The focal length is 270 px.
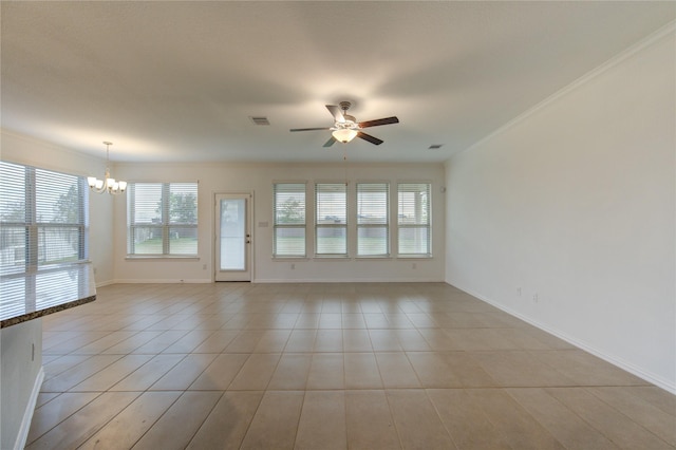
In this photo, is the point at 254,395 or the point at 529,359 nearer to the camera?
the point at 254,395

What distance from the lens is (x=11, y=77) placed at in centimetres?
262

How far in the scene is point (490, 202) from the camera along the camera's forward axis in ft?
14.5

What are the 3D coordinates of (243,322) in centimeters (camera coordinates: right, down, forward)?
(-129, 133, 364)

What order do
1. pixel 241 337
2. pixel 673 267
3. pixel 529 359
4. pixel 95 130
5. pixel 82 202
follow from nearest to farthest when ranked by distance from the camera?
pixel 673 267, pixel 529 359, pixel 241 337, pixel 95 130, pixel 82 202

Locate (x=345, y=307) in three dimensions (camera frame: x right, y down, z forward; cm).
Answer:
(13, 132, 427)

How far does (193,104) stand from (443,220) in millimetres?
5339

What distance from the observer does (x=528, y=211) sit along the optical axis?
3.60 m

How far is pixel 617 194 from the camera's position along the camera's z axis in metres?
2.45

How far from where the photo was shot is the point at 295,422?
181 centimetres

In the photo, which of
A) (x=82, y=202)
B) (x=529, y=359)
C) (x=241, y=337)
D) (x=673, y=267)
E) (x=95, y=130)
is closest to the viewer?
(x=673, y=267)

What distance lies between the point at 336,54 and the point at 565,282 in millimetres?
3406

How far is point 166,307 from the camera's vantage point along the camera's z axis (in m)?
4.32

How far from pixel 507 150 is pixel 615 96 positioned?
1535 mm

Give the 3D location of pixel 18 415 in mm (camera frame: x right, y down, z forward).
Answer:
(-1924, 1148, 1613)

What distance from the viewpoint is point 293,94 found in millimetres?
2949

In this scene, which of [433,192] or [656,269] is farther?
[433,192]

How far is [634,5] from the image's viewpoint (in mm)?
1823

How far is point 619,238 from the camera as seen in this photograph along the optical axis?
7.98 ft

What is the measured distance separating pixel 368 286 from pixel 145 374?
4114mm

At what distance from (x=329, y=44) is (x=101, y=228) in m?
6.44

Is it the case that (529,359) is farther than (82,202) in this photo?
No

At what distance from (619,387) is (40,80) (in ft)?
19.5
